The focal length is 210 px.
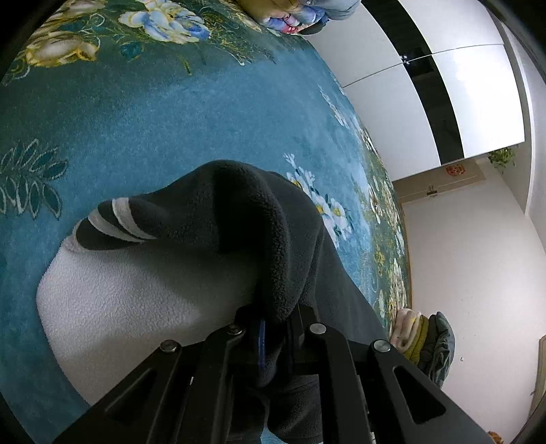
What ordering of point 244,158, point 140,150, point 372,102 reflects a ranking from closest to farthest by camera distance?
point 140,150 → point 244,158 → point 372,102

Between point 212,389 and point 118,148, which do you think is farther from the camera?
point 118,148

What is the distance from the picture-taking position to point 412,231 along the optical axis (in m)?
2.524

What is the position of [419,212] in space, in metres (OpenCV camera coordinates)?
(2.208, -0.338, 2.582)

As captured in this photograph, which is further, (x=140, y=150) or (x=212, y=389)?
(x=140, y=150)

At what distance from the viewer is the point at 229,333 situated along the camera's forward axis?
0.077 meters

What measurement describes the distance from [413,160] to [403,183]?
1699 mm

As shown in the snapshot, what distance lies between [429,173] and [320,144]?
347.1 centimetres

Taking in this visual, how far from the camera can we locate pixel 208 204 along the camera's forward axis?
11.5cm

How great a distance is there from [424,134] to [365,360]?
2.024m

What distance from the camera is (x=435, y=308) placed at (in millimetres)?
1746

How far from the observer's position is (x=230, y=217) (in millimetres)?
115

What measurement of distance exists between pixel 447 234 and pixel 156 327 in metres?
3.116

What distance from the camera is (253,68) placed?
1.065 ft

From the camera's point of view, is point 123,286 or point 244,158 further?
point 244,158

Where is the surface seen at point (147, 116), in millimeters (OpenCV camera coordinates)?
(-121, -115, 152)

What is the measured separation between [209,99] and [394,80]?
1.671 meters

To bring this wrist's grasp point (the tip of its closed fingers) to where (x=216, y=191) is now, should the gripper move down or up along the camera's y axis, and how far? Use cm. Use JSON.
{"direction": "up", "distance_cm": 6.0}

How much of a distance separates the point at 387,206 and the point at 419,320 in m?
0.594

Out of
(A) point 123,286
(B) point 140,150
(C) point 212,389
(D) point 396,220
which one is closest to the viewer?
(C) point 212,389

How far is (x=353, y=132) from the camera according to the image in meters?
0.808

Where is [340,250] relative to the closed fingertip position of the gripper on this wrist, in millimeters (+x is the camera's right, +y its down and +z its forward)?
(133, -5, 262)

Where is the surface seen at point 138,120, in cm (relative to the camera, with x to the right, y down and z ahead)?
(-12.5, -10.7, 14.4)

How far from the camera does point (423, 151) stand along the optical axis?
1.441 m

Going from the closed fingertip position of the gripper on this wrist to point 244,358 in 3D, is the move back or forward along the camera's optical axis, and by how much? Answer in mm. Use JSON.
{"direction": "back", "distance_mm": 63}

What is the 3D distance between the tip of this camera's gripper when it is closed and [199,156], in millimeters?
151

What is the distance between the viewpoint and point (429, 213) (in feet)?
7.983
